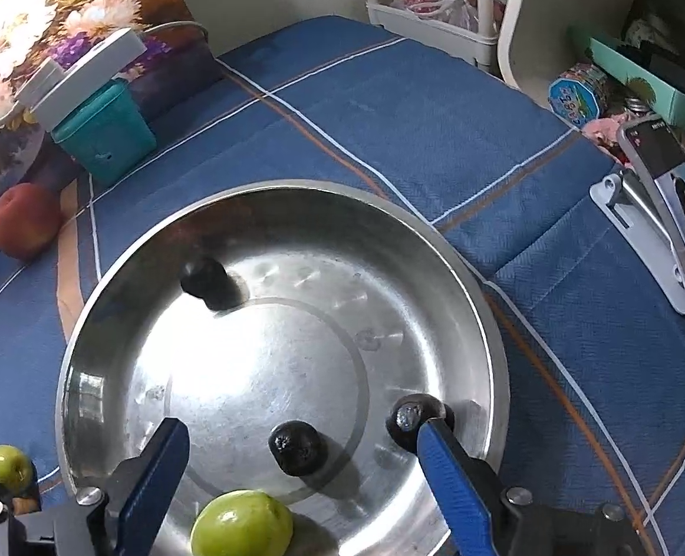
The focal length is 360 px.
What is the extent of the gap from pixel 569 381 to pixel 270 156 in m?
0.248

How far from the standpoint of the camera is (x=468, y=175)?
23.0 cm

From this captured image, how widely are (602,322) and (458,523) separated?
6.23 inches

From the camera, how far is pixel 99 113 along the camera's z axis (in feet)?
0.782

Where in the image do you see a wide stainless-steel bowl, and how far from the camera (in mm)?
(474,300), 149 mm

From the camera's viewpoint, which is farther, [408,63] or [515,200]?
[408,63]

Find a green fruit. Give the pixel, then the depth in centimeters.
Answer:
[241, 532], 11.0 centimeters

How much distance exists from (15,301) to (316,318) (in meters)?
0.298

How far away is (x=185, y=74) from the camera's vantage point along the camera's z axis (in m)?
0.331

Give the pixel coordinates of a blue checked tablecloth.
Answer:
(420, 116)

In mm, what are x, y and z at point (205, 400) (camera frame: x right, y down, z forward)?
(-73, 65, 176)

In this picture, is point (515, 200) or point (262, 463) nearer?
point (262, 463)

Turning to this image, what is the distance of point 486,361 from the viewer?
0.137 metres

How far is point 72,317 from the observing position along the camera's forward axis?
20.9cm

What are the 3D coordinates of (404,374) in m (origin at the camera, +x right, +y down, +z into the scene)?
(0.031, 0.046, 0.169)

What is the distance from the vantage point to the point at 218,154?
0.906ft

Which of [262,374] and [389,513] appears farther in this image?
[262,374]

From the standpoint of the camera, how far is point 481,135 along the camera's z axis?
250 mm

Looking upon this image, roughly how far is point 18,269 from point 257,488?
13.16 inches

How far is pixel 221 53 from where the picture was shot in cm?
40.1
